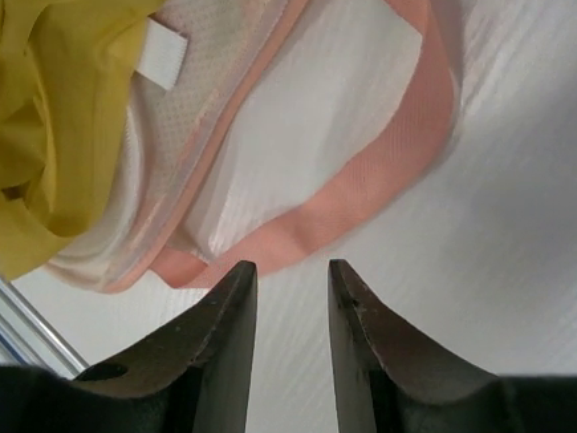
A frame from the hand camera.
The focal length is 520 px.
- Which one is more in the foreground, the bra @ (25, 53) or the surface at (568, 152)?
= surface at (568, 152)
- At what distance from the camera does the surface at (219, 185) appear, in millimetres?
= 213
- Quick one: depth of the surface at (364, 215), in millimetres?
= 183
